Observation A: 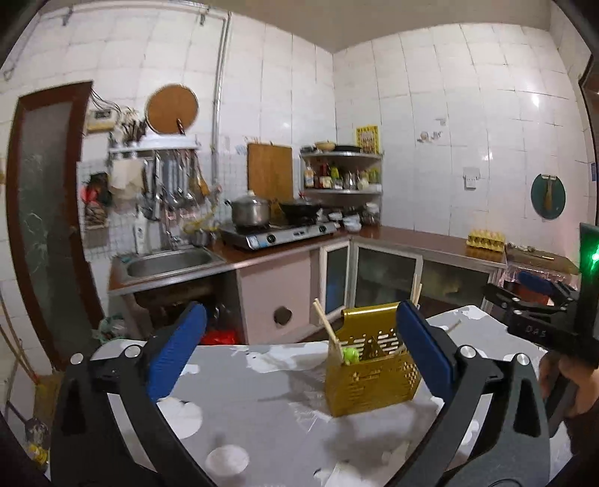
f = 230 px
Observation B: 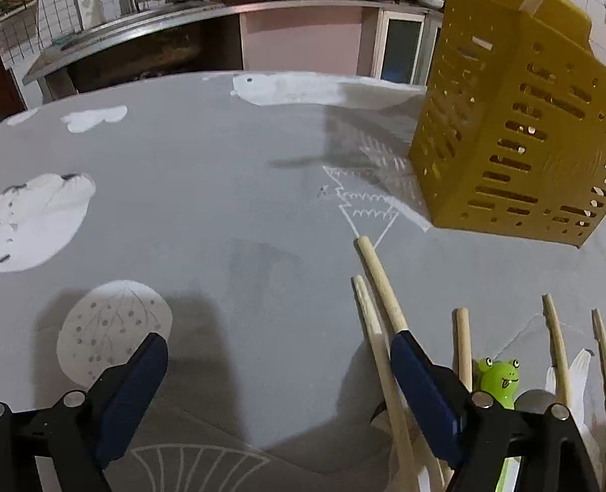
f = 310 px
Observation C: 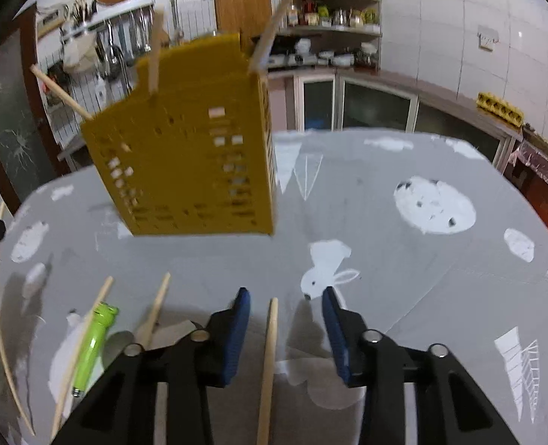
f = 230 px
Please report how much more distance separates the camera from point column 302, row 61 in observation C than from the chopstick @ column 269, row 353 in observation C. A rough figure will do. The distance from the camera to point column 302, row 61 in observation C exceeds that to the chopstick @ column 269, row 353 in observation C by 1.0 metres.
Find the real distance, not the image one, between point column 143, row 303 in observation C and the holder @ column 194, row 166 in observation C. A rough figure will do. The estimated distance from the holder @ column 194, row 166 in observation C to point column 143, row 303 in observation C is 0.1 metres.
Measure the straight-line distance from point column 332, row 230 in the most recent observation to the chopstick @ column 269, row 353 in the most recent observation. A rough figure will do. The vector from point column 332, row 230 in the most recent observation to the chopstick @ column 269, row 353 in the most recent observation has a length of 0.1 metres.
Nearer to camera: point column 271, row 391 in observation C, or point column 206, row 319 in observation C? Of point column 271, row 391 in observation C and point column 206, row 319 in observation C, the shallower in depth is point column 271, row 391 in observation C.
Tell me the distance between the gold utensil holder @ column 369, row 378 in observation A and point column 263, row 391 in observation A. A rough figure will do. The gold utensil holder @ column 369, row 378 in observation A and point column 263, row 391 in observation A sit about 0.2 metres from each other.
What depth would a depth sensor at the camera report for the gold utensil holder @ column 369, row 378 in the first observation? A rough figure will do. The estimated depth of the gold utensil holder @ column 369, row 378 in the first observation from the camera is 0.3 metres.
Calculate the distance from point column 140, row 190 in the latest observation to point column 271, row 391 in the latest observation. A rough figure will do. The vector from point column 140, row 190 in the latest observation to point column 271, row 391 in the latest observation has a length of 0.2 metres.
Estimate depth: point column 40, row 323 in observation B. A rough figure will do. The distance between the camera and point column 40, row 323 in observation B comes out to 0.1 metres.
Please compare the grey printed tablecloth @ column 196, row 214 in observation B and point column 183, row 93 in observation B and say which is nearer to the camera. From the camera's viewpoint, the closer of the grey printed tablecloth @ column 196, row 214 in observation B and point column 183, row 93 in observation B is the grey printed tablecloth @ column 196, row 214 in observation B.
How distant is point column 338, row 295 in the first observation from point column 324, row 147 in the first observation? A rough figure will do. Point column 324, row 147 in the first observation and point column 338, row 295 in the first observation sit about 1.2 metres from each other.
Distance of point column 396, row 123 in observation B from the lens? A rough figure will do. The estimated depth of point column 396, row 123 in observation B from the camera is 0.2 metres.
